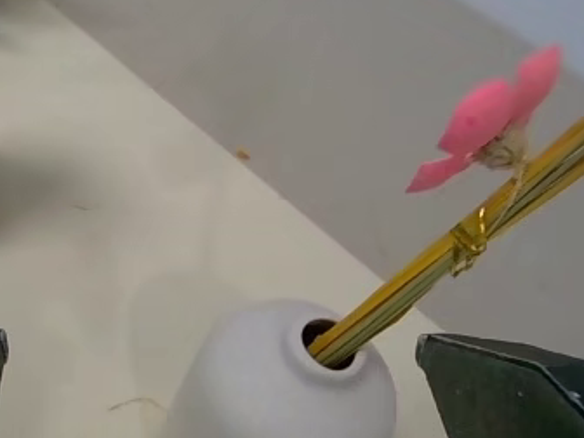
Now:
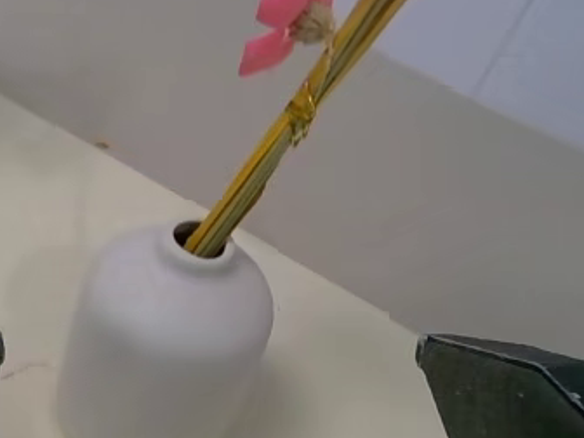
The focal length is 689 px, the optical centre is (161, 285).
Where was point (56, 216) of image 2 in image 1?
[184, 233]
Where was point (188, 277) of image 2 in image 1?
[306, 381]
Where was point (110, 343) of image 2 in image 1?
[216, 429]
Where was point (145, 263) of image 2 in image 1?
[266, 355]
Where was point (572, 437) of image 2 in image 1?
on the gripper
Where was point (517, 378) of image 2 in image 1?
on the gripper
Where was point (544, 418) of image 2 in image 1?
on the gripper
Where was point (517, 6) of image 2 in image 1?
out of view
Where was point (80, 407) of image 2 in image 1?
out of view
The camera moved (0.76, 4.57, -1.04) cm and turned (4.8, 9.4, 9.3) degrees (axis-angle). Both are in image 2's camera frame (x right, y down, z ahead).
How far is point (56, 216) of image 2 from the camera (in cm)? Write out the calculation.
Match in image 1: (184, 233)
Lens distortion: small
Without the rotation = (184, 233) rotated by (-4.8, -9.4, -9.3) degrees = (67, 297)
Parallax in y = 297 - 216 = 81 px
Pixels from centre = 297 - 285 = 12 px
Depth = (focal length * move down - pixels from centre * move ahead) / parallax = (689 * 4.57 - 12 * (-1.04)) / 81 = (3148.73 - (-12.48)) / 81 = 3161.21 / 81 = 39.0 cm
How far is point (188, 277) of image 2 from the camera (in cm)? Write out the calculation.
Match in image 1: (306, 381)
Lens distortion: small
Without the rotation = (306, 381) rotated by (-4.8, -9.4, -9.3) degrees = (211, 422)
Parallax in y = 422 - 277 = 145 px
Pixels from centre = 422 - 285 = 137 px
Depth = (focal length * move down - pixels from centre * move ahead) / parallax = (689 * 4.57 - 137 * (-1.04)) / 145 = (3148.73 - (-142.48)) / 145 = 3291.21 / 145 = 22.7 cm
